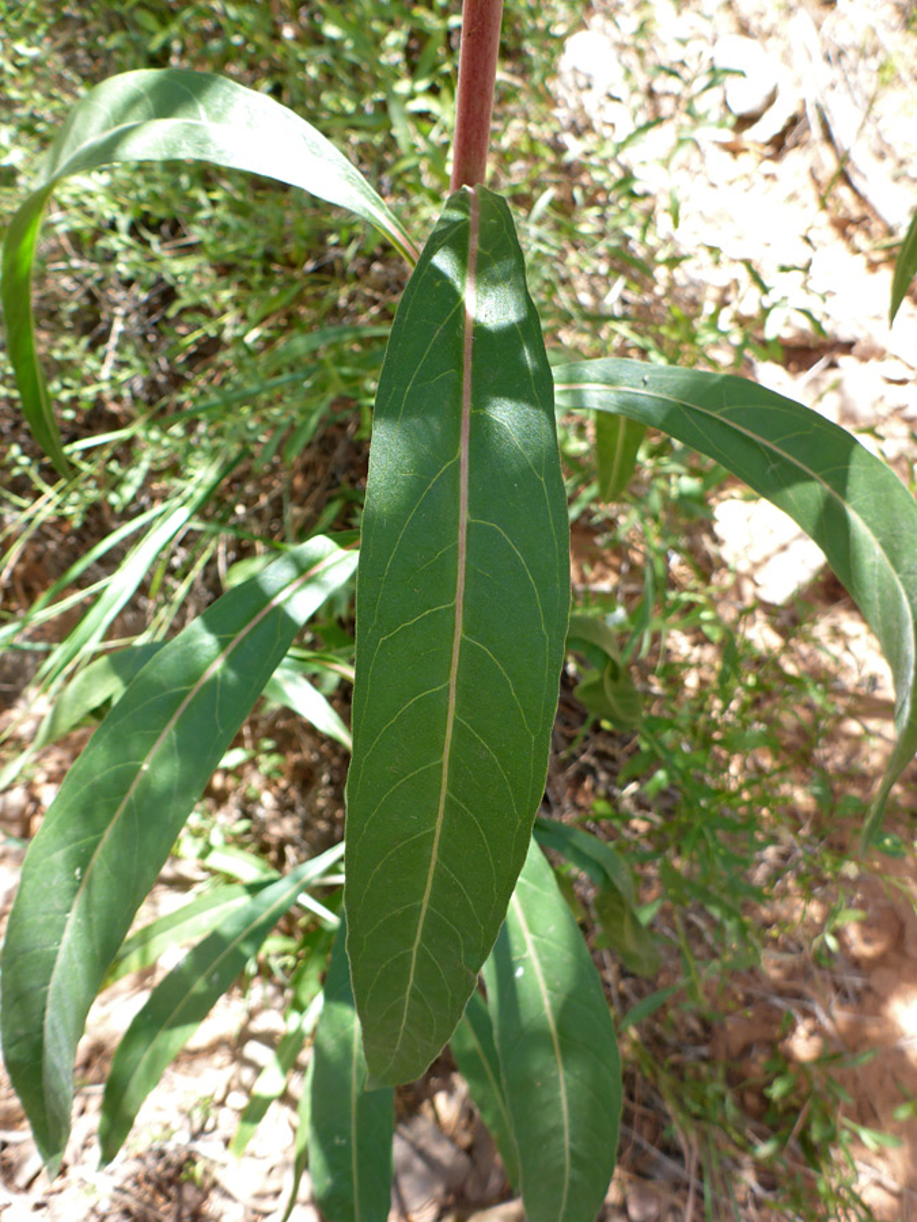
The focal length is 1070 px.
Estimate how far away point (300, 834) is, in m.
0.469
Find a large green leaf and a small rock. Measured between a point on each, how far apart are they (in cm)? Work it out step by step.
Large green leaf: pixel (454, 636), depth ≈ 18.8 cm
Small rock: pixel (746, 75), depth ≈ 52.3 cm
Difference in the image plane ≈ 30.3 cm
Depth difference = 52.3 - 18.8 = 33.5 cm
Distance = sqrt(difference in the image plane^2 + depth difference^2) = sqrt(30.3^2 + 33.5^2) = 45.2 cm
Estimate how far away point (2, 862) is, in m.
0.458
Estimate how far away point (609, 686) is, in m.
0.342
